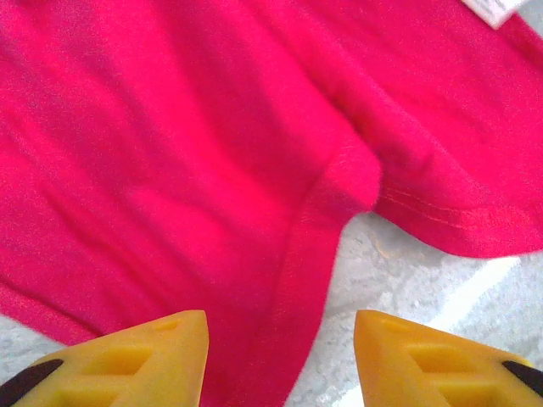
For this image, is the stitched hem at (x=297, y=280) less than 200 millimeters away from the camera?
Yes
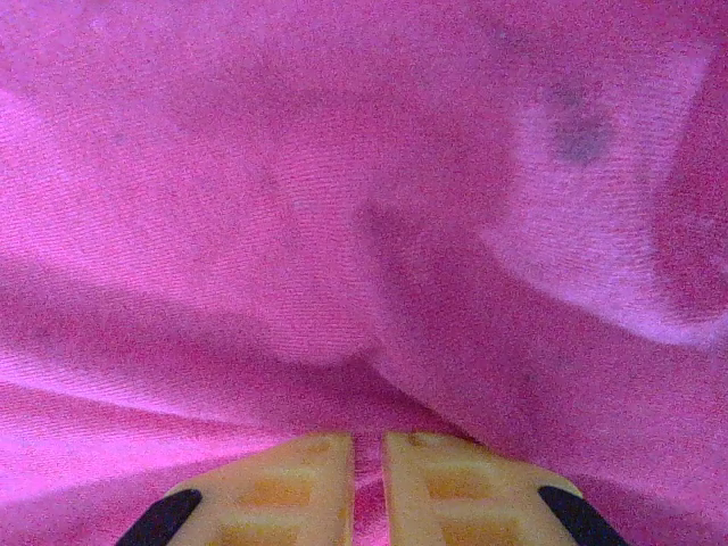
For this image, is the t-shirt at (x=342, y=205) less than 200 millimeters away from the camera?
Yes
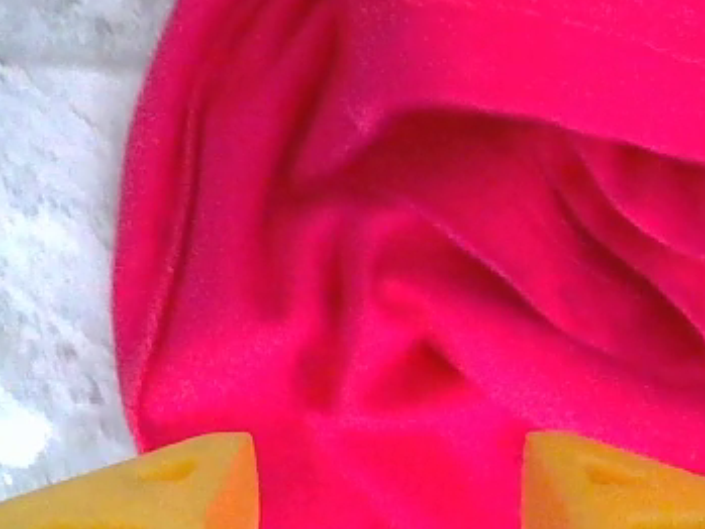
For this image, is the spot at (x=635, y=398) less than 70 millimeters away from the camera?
No
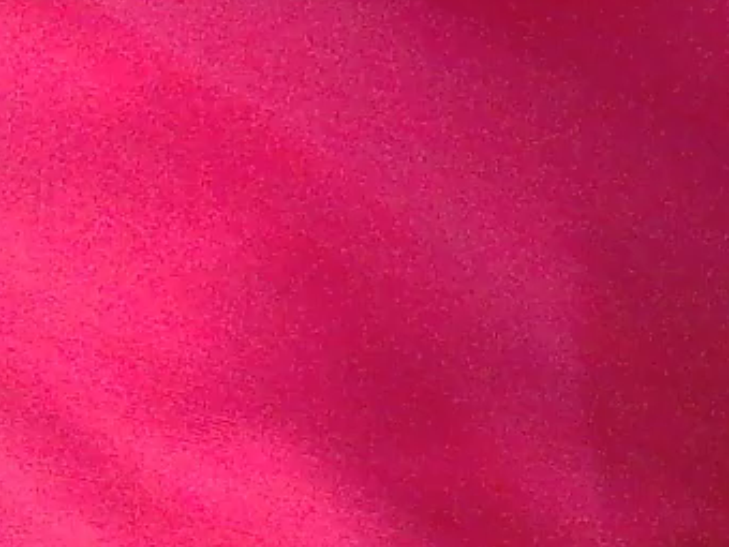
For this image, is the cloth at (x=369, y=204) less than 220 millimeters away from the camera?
Yes
